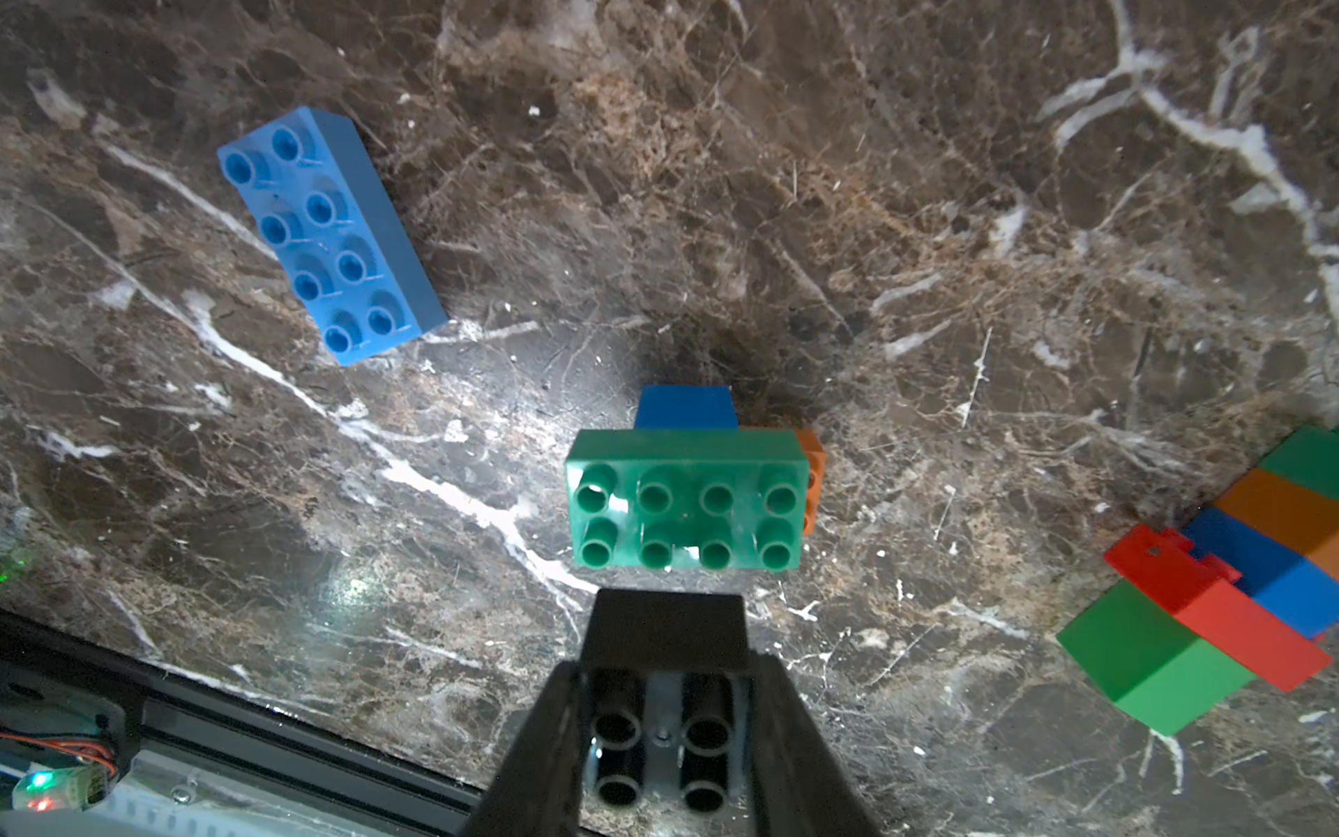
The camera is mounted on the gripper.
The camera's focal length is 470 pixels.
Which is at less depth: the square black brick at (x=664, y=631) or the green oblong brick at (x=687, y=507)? the square black brick
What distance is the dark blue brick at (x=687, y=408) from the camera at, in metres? 0.155 m
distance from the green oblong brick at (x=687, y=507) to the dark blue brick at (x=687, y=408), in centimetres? 4.1 cm
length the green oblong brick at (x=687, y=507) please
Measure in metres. 0.062 m
